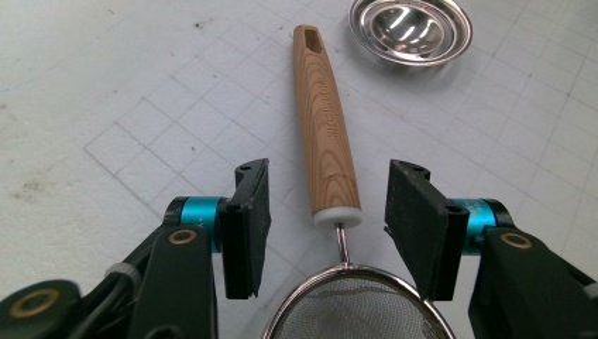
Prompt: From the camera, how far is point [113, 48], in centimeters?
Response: about 18.1 cm

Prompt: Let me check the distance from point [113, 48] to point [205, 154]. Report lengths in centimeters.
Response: about 9.4 cm

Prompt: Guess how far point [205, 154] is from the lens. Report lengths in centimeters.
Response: about 15.5 cm

